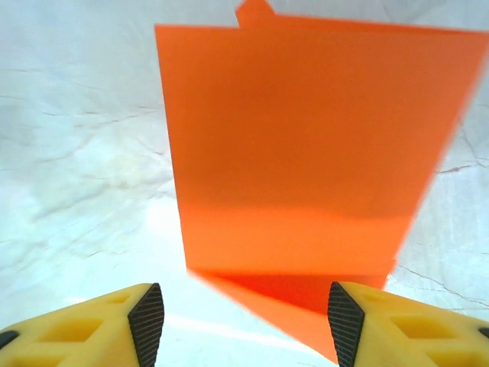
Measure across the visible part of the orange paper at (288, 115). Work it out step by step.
Real size ≈ 15.7 cm
Endpoints: (211, 283), (332, 20)
Apparent size = √((332 - 211)² + (283 - 20)²) = 289 px
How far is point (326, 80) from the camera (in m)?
0.14
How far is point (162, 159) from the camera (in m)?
0.17
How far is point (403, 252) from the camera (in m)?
0.16
